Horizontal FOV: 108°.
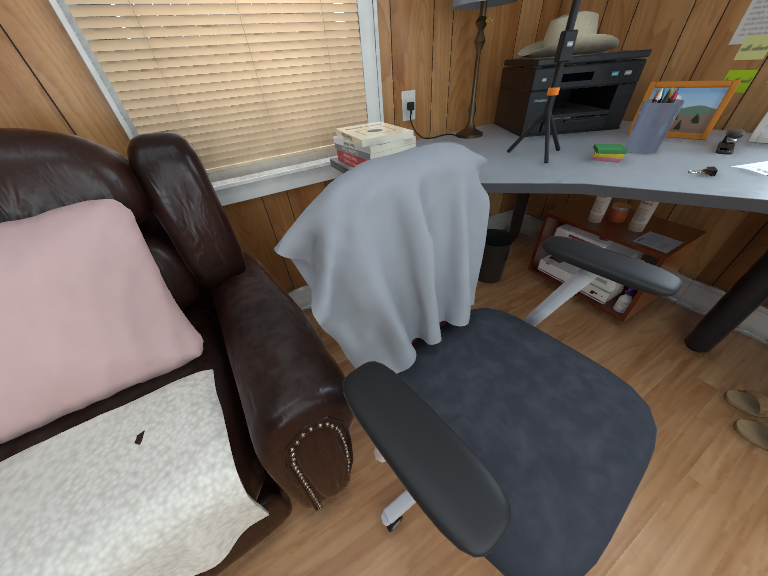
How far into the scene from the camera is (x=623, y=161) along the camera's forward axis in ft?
2.87

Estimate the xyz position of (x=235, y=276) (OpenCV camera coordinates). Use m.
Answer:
(-0.488, -0.038, 0.912)

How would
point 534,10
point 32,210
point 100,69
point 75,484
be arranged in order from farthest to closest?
1. point 534,10
2. point 100,69
3. point 32,210
4. point 75,484

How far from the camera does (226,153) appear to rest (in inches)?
38.69

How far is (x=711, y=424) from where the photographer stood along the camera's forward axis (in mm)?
962

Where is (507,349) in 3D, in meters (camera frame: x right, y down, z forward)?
(0.302, 0.150, 0.679)

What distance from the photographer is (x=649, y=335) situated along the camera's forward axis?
4.155 ft

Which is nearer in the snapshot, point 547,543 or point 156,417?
point 547,543

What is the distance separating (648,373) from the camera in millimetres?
1124

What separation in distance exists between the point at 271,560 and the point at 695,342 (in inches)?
68.73

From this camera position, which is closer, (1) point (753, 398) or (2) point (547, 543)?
(2) point (547, 543)

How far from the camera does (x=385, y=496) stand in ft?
2.85

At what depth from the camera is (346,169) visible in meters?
1.03

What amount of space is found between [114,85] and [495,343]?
1251mm

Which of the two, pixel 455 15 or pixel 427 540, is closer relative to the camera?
pixel 427 540

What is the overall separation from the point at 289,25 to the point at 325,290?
3.139 feet

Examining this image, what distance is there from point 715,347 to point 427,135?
5.236ft

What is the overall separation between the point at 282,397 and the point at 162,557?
346 mm

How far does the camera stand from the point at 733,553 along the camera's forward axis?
2.368 ft

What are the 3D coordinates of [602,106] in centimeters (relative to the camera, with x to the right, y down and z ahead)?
(92.8, -77.1, 117.8)

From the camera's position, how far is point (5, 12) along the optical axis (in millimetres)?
663

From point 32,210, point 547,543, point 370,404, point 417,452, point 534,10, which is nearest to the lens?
point 417,452

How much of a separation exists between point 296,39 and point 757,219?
6.106 ft
